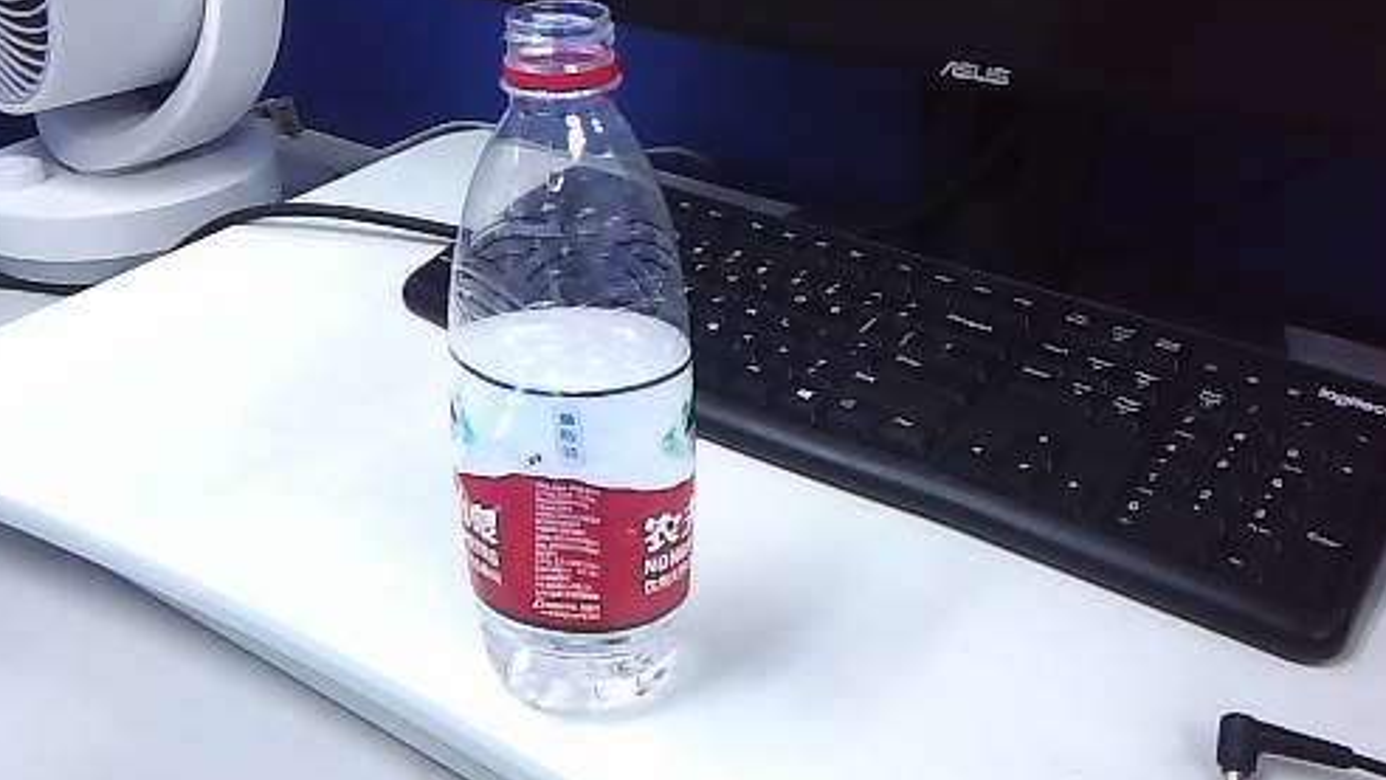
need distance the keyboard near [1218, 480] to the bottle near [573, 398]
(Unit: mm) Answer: roughly 271 mm
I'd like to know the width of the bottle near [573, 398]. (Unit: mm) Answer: Maybe 68 mm.
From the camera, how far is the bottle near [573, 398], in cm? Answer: About 36.3 cm.
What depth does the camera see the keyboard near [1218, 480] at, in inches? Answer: 19.0 in.
